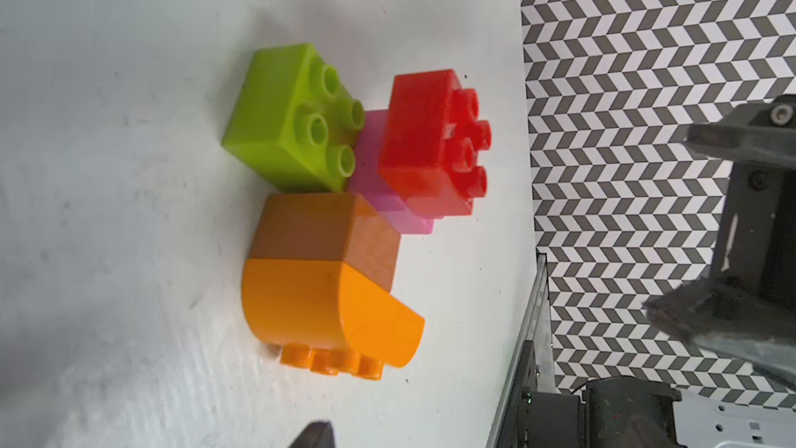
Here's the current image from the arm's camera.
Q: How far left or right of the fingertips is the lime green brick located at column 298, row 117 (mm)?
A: left: 45 mm
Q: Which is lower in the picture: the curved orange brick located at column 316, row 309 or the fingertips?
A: the fingertips
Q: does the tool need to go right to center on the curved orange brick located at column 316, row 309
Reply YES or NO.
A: NO
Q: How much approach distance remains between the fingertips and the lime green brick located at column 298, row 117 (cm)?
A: roughly 5.7 cm
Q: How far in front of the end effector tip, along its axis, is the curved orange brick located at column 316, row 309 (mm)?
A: roughly 34 mm
